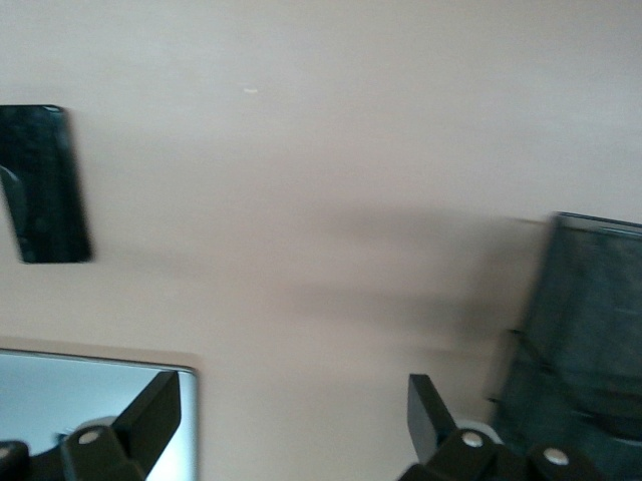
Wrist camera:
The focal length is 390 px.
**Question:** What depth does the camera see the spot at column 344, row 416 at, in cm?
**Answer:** 45.7 cm

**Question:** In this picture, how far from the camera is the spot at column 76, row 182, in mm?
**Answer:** 389 mm

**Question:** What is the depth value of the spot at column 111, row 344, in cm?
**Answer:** 43.7 cm

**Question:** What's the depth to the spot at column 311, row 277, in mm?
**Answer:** 411 mm

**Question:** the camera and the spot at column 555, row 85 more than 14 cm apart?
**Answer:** yes

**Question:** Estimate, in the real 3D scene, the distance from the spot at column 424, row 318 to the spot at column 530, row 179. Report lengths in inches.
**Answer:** 7.0 in

